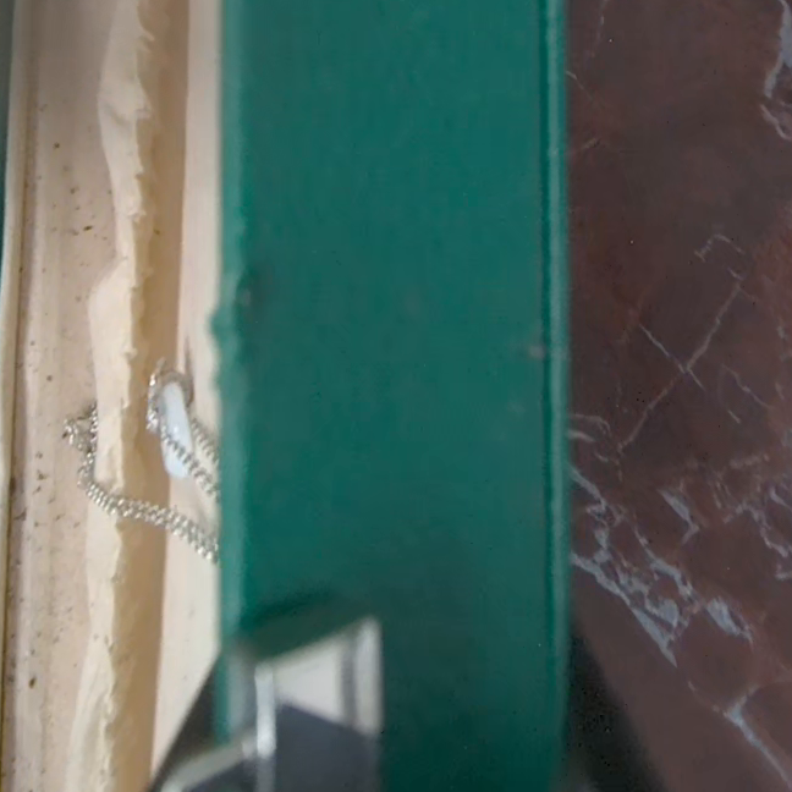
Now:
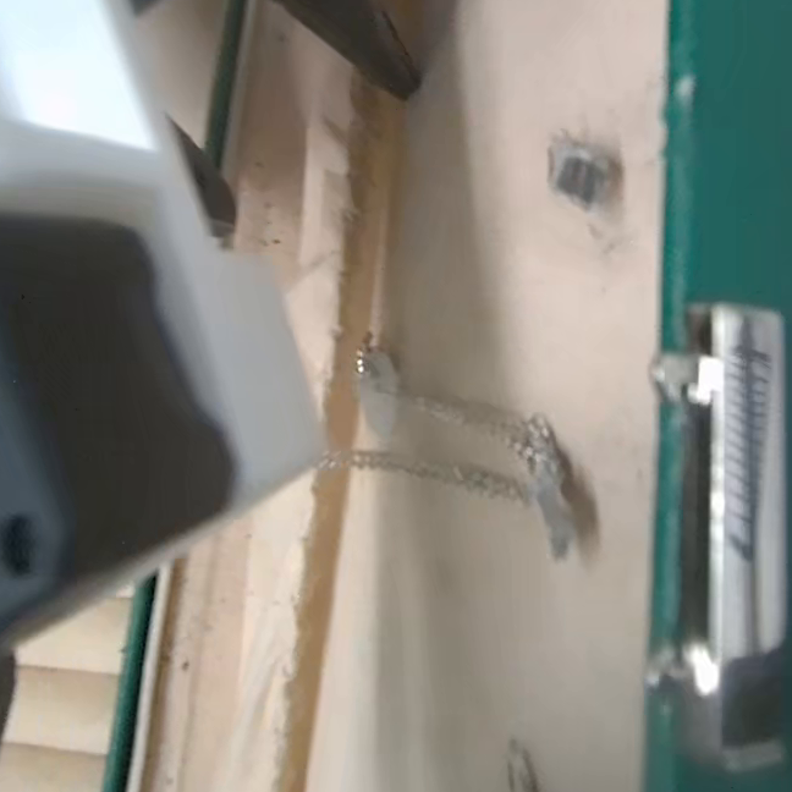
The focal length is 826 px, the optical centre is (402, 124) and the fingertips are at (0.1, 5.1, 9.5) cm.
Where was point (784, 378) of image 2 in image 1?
[379, 680]
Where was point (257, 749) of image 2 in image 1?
[91, 782]
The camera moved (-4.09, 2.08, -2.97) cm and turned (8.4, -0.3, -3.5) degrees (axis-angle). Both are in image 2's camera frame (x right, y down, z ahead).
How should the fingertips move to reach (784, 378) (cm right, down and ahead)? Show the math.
In image 1: (379, 680)
Lens distortion: small
With the camera's turn undone = (379, 680) rotated by (-8.4, 0.3, 3.5) degrees = (339, 874)
Disparity in y = 874 - 378 = 496 px
Pixels from centre = 874 - 124 = 750 px
Depth = (focal length * move down - pixels from centre * move ahead) / disparity = (826 * 2.08 - 750 * (-2.97)) / 496 = (1718.08 - (-2227.5)) / 496 = 3945.58 / 496 = 8.0 cm
Right of the camera = (x - centre x) * depth / focal length = (784 - 402) * 8.0 / 826 = 3.7 cm
Down from the camera = (y - centre y) * depth / focal length = (378 - 124) * 8.0 / 826 = 2.5 cm
Offset = (right, down, depth) - fingertips = (3.7, 2.5, 8.0) - (0.1, 5.1, 9.5) = (3.6, -2.6, -1.5) cm
Between the fingers? no
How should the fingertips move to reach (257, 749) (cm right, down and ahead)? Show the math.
In image 1: (91, 782)
Lens distortion: small
With the camera's turn undone = (91, 782) rotated by (-8.4, 0.3, 3.5) degrees = (3, 981)
Disparity in x = 3 - 257 = -254 px
Pixels from centre = 3 - 402 = -399 px
Depth = (focal length * move right - pixels from centre * move ahead) / disparity = (826 * (-4.09) - (-399) * (-2.97)) / (-254) = (-3378.34 - 1185.03) / (-254) = -4563.37 / (-254) = 18.0 cm
Right of the camera ≈ -3.2 cm
Down from the camera ≈ 12.7 cm
Offset = (right, down, depth) - fingertips = (-3.2, 12.7, 18.0) - (0.1, 5.1, 9.5) = (-3.3, 7.6, 8.5) cm
Between the fingers? no
